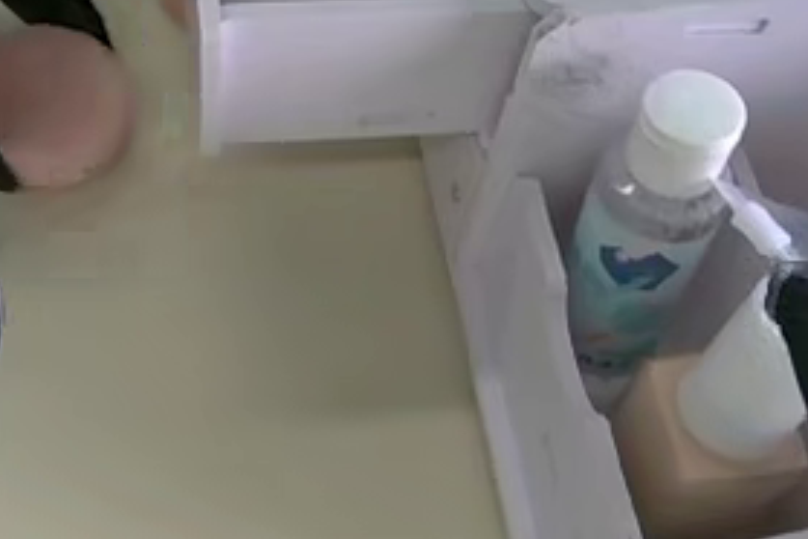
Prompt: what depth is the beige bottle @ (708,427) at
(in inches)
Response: The camera is 9.7 inches from the beige bottle @ (708,427).

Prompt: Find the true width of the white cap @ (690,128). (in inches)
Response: The white cap @ (690,128): about 0.8 inches.

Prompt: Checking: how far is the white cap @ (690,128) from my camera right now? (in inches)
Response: 9.7 inches.

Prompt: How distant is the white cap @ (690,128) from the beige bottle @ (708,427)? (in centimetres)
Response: It's about 6.5 centimetres.

